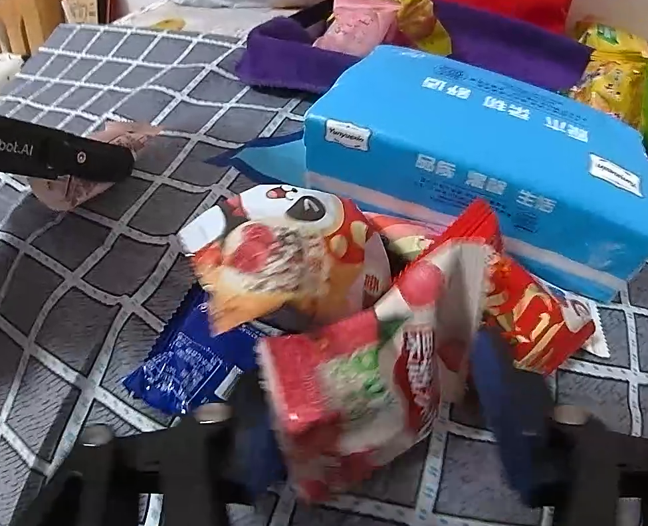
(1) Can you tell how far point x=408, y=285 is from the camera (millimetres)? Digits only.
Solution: 100
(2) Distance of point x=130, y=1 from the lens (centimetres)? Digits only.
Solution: 64.1
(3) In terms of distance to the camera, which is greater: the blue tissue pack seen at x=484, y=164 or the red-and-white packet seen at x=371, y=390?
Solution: blue tissue pack
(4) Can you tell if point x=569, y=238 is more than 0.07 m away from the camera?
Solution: Yes
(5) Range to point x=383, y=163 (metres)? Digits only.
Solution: 0.158
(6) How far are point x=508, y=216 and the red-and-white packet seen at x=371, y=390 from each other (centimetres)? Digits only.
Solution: 9.7
